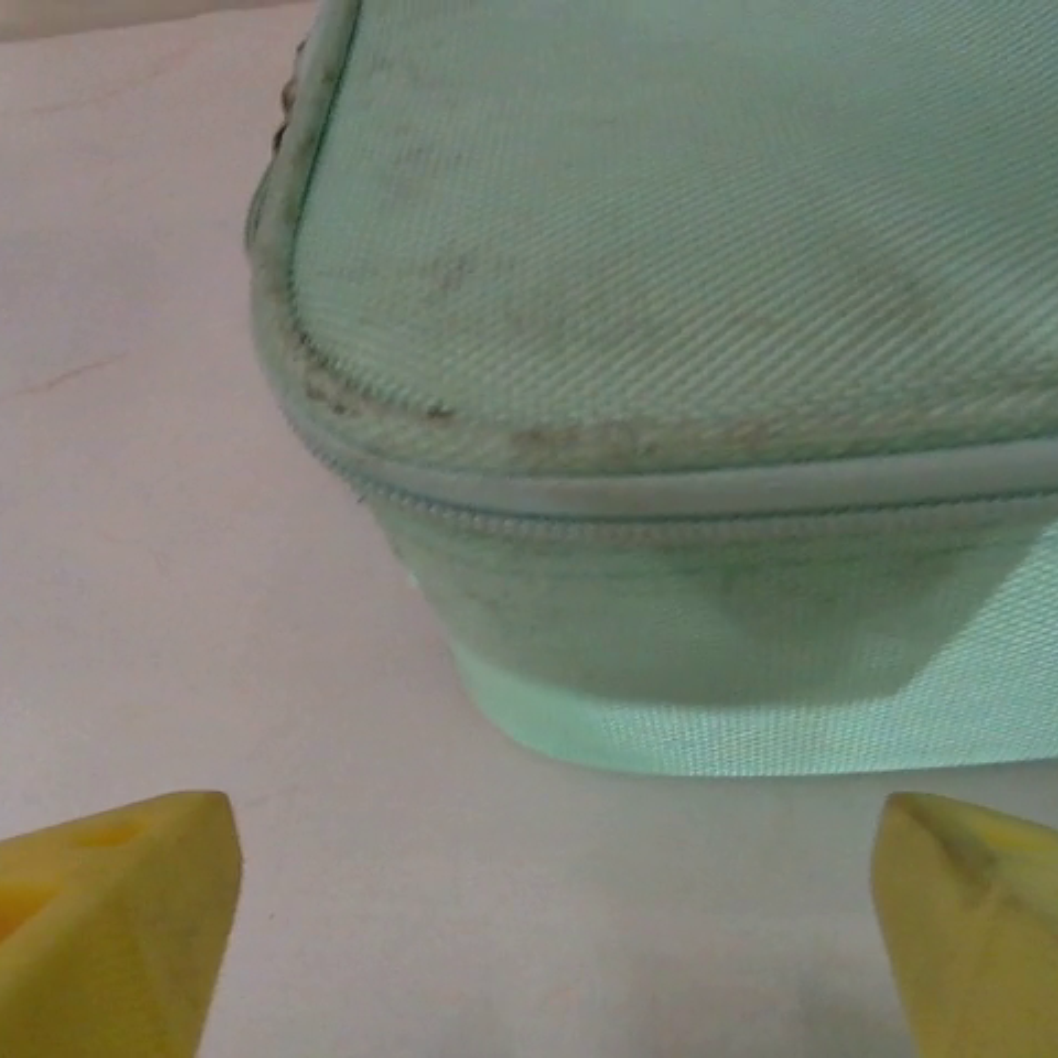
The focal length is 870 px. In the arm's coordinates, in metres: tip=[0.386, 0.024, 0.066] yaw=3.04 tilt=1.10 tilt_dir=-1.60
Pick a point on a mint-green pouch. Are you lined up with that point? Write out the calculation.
Mint-green pouch: pixel (770, 331)
Spot straight below the gripper: (605, 943)
Gap right in the image ≈ 0.027 m
Gap up in the image ≈ 0.041 m
Image right, in the arm's axes = (cos(yaw), sin(yaw)) = (cos(3.04), sin(3.04)) = (-0.995, 0.101)
Image up, in the arm's axes = (-sin(yaw), cos(yaw)) = (-0.101, -0.995)
Move = gap right * image right + gap up * image up = 0.027 * (-0.995, 0.101) + 0.041 * (-0.101, -0.995) = (-0.031, -0.038) m
Goal = tip + move = (0.386, 0.024) + (-0.031, -0.038) = (0.355, -0.014) m
Length of the move = sqrt((-0.031)^2 + (-0.038)^2) = 0.049 m
Lined up (within 0.02 m)? 0.049 >= 0.02, so no
